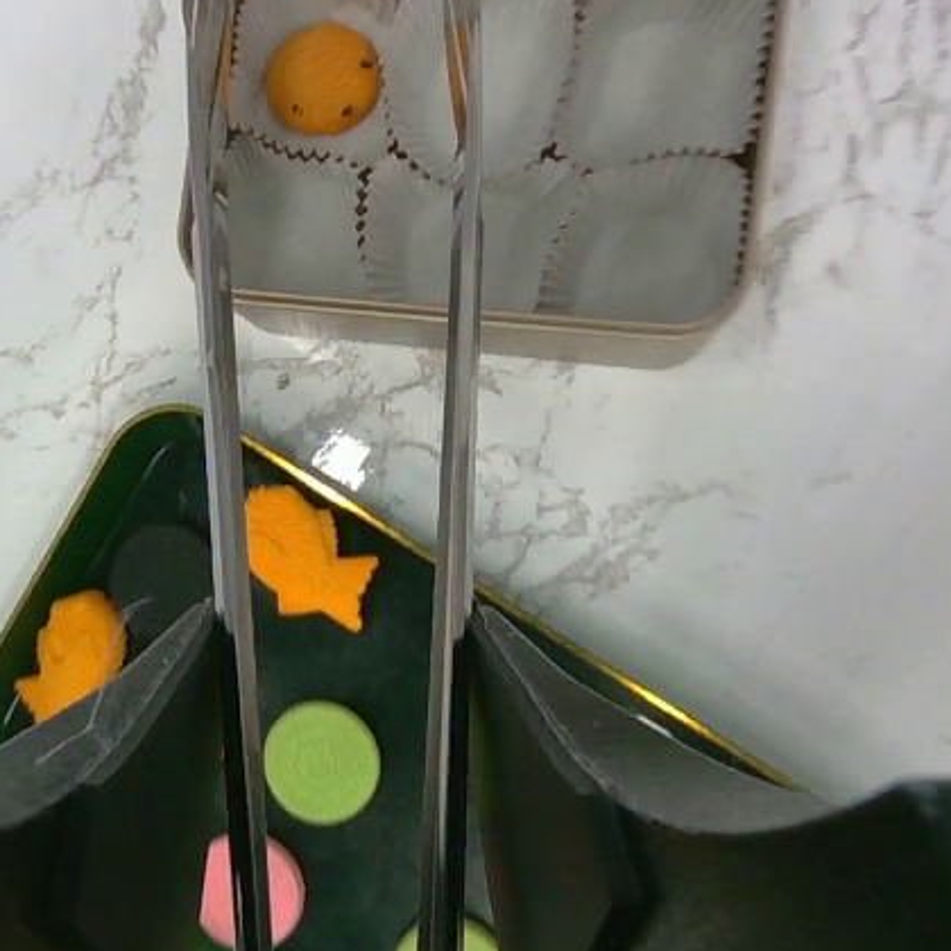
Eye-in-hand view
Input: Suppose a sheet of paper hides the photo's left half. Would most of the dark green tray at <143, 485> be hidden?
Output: yes
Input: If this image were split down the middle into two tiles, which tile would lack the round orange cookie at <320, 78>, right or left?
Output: right
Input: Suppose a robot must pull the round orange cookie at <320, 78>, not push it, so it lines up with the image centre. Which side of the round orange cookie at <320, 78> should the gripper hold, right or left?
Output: right
